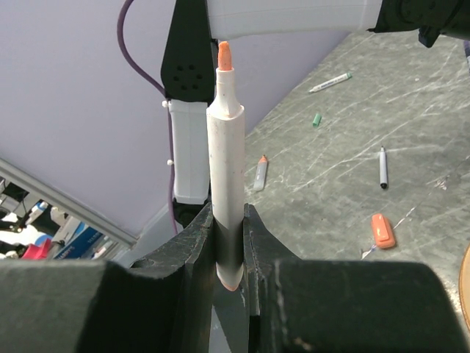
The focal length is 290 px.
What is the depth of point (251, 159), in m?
0.726
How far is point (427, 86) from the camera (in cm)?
51.1
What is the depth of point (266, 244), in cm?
9.0
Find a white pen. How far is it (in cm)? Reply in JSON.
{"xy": [225, 113], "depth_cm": 9.1}
